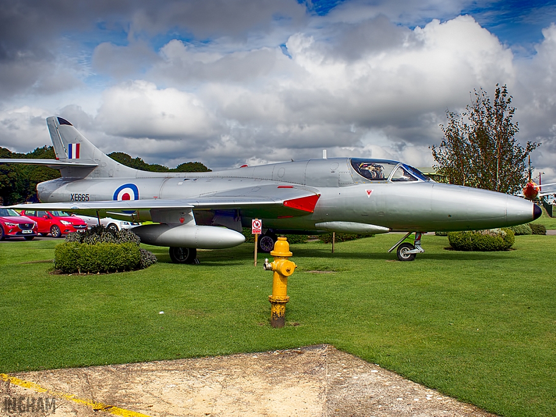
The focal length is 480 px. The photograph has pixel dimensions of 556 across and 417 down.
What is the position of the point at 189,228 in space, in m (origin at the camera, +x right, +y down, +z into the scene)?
(-2.31, 0.53, 12.55)

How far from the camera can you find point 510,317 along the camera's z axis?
6.90 m

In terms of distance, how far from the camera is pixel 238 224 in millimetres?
14746

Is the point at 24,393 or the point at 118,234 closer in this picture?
the point at 24,393

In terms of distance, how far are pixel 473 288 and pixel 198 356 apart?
19.7 ft

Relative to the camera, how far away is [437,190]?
40.4ft

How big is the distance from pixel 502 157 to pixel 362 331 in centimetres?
1655

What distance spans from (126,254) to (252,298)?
4.61 meters

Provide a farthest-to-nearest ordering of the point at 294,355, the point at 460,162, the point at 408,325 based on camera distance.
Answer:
the point at 460,162 → the point at 408,325 → the point at 294,355

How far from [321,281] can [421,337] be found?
4.18 meters

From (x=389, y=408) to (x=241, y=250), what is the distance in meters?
14.5

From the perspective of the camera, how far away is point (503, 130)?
66.4ft

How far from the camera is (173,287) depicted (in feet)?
31.3

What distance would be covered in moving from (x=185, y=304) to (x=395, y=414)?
4751mm

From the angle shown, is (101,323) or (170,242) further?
(170,242)

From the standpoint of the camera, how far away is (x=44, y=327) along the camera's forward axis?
21.4 ft

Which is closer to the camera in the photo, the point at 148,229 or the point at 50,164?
the point at 148,229

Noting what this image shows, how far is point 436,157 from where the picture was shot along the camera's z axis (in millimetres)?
22243

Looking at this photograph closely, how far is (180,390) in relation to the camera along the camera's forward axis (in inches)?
175

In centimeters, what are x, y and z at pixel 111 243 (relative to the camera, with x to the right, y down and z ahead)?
(-404, 86, 1172)

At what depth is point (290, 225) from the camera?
14733mm

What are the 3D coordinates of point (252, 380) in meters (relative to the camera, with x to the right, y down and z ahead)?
(-0.24, 1.68, 4.70)

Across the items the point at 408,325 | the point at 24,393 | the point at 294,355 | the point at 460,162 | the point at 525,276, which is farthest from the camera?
the point at 460,162
